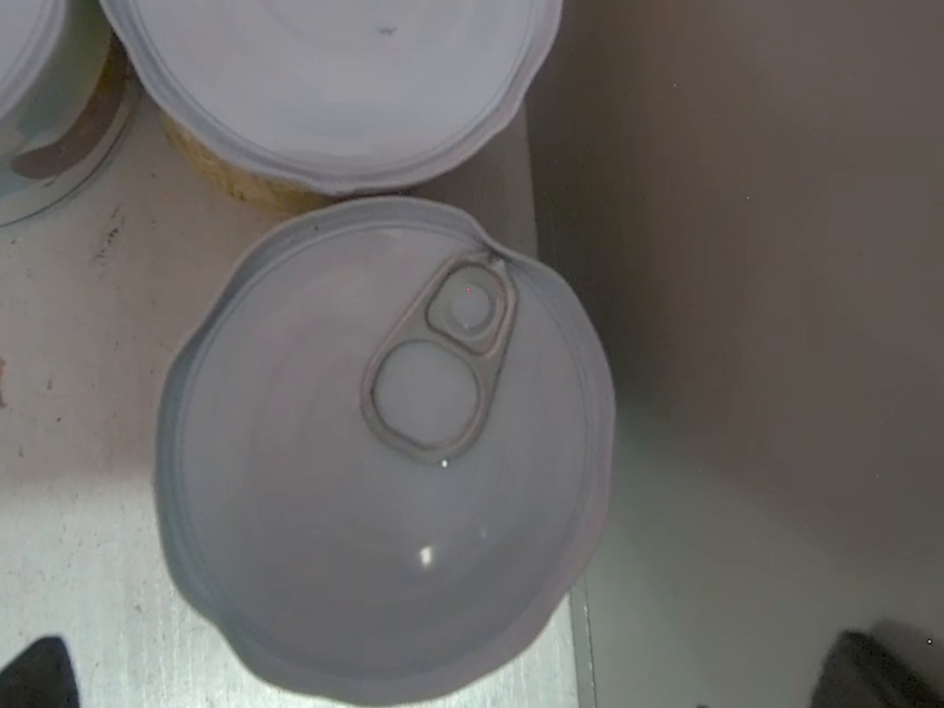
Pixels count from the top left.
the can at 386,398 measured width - 72 mm
